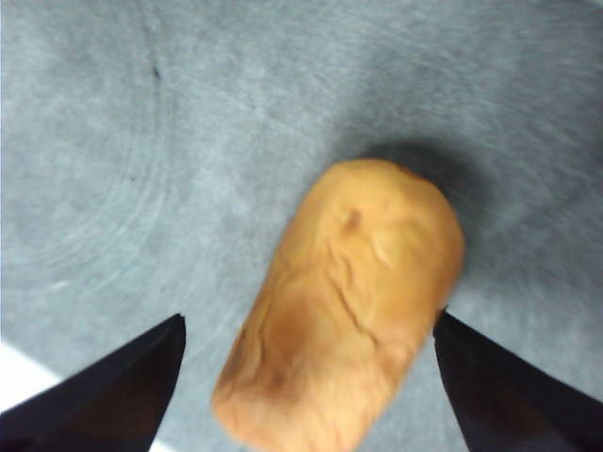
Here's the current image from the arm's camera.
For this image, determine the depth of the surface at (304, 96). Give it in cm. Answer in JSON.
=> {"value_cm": 14.3}
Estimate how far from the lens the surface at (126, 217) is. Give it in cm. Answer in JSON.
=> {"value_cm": 16.8}
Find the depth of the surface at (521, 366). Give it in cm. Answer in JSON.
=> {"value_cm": 8.9}
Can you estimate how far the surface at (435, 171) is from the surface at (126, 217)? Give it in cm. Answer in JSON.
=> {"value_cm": 11.8}
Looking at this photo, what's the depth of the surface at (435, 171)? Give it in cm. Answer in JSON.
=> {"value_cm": 13.7}
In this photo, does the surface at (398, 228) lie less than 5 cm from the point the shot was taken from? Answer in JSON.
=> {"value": false}
